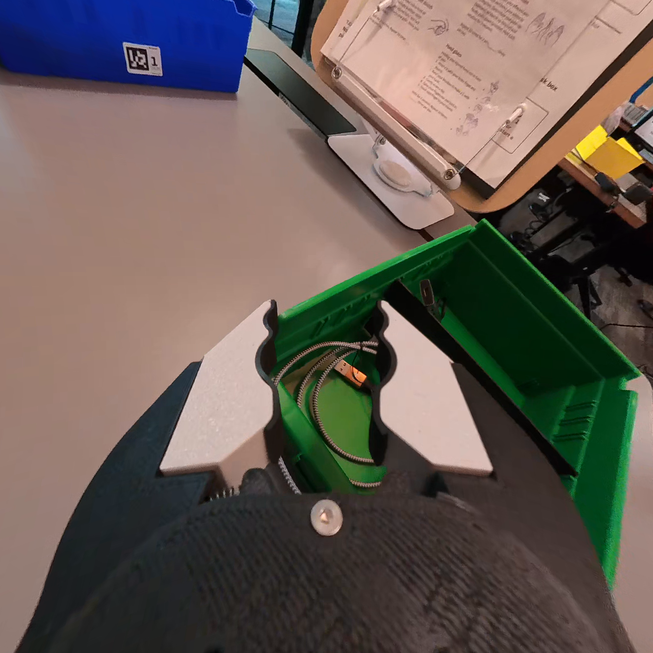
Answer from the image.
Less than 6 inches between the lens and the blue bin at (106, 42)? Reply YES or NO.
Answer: NO
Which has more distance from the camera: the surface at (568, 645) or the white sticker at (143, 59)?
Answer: white sticker at (143, 59)
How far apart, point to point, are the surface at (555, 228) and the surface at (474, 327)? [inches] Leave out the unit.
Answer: 113.0
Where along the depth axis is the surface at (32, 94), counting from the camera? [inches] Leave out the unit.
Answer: 11.3
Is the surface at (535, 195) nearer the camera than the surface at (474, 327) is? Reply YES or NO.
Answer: NO
